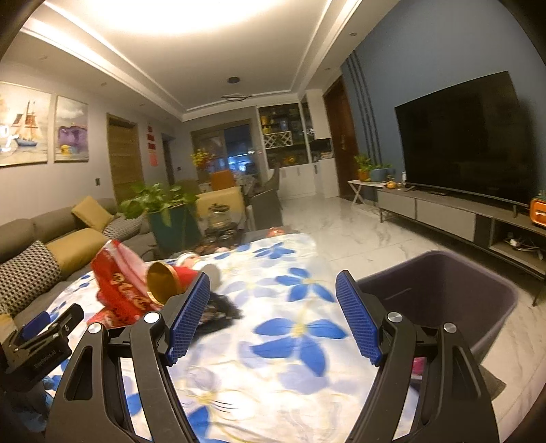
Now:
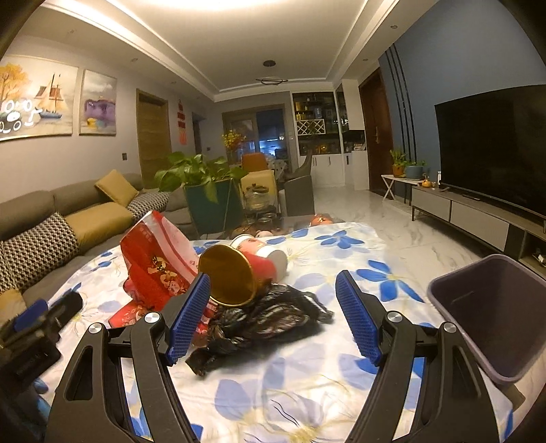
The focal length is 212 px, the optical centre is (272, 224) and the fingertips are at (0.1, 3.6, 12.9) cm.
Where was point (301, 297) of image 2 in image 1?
[217, 299]
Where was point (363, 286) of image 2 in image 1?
[278, 290]
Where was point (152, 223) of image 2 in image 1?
[112, 248]
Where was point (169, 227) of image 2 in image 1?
[125, 251]
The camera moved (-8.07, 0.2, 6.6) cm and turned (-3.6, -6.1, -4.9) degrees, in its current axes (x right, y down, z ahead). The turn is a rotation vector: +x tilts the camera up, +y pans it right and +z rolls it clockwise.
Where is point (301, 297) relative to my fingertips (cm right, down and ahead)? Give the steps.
Match in image 1: (217, 299)
Lens distortion: too large to triangulate
Depth ≈ 19.2 cm
Right of the camera ≈ 2.7 cm
Down from the camera ≈ 7.0 cm
Offset = (right, down, depth) - fingertips = (2.7, 7.0, 19.2) - (0.1, 3.6, 12.9) = (2.6, 3.4, 6.3) cm
Between the fingers? no
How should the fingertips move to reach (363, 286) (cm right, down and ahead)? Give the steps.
Match in image 1: (278, 290)
Lens distortion: too large to triangulate
Depth ≈ 23.5 cm
Right of the camera ≈ 11.2 cm
Down from the camera ≈ 7.7 cm
Offset = (right, down, depth) - fingertips = (11.2, 7.7, 23.5) - (0.1, 3.6, 12.9) = (11.1, 4.1, 10.6) cm
Between the fingers? no
